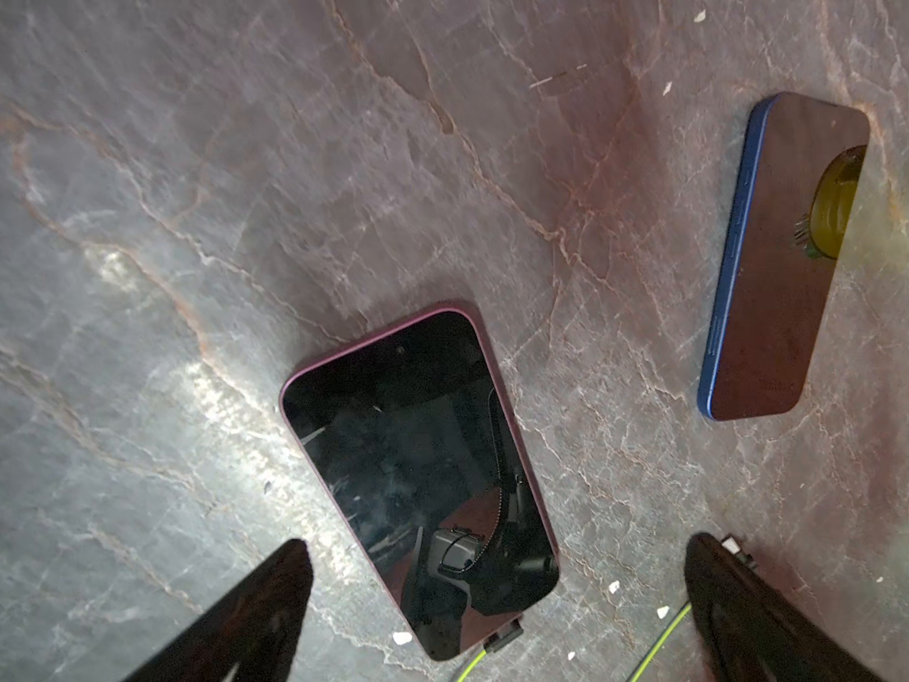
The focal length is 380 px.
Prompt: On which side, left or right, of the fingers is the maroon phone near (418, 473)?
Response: left

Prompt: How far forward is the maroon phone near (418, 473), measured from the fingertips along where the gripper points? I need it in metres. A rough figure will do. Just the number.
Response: 0.05

